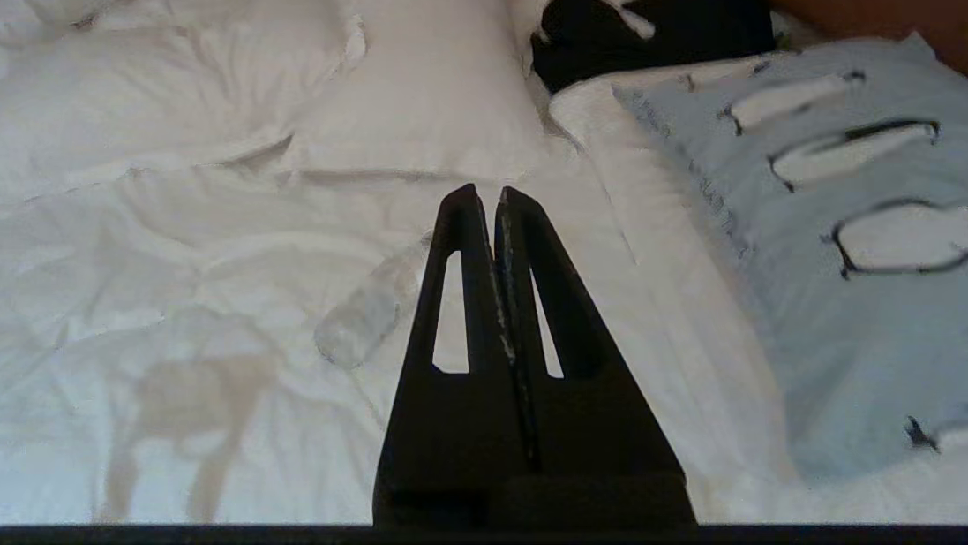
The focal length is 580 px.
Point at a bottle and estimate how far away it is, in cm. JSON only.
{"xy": [354, 329], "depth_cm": 63.9}
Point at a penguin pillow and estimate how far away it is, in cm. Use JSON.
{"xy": [840, 150], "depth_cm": 50.6}
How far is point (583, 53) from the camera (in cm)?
110.5
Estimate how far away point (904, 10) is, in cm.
83.4
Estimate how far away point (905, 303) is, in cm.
39.3
